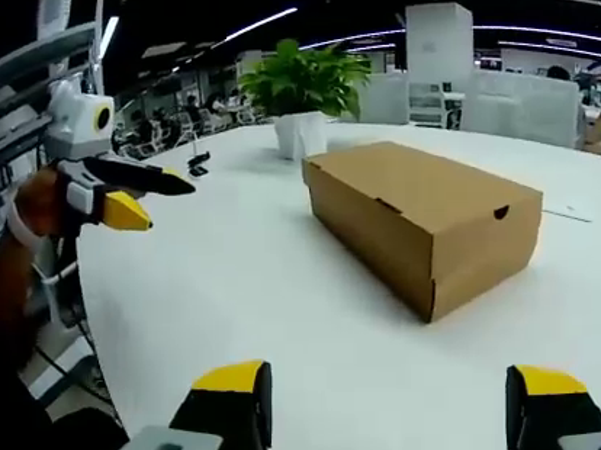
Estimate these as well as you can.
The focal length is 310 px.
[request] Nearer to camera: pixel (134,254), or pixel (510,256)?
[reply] pixel (510,256)
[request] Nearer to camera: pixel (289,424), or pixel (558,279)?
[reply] pixel (289,424)
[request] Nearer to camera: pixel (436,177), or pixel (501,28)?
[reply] pixel (436,177)
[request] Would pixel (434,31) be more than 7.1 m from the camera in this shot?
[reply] No
